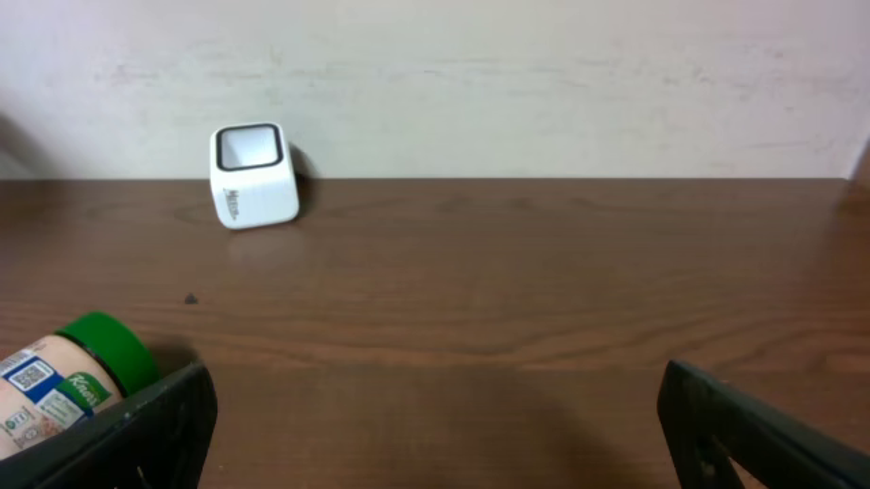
do the fingertips undershoot the barcode at pixel (x=37, y=371) when the gripper goes 14 cm forward?
A) Yes B) No
B) No
Straight-line from the fingertips, is the jar at pixel (x=71, y=375) further than 10 cm away?
A) Yes B) No
A) Yes
For the gripper to distance itself from the barcode at pixel (x=37, y=371), does it need to move left or right?
A) left B) right
B) right
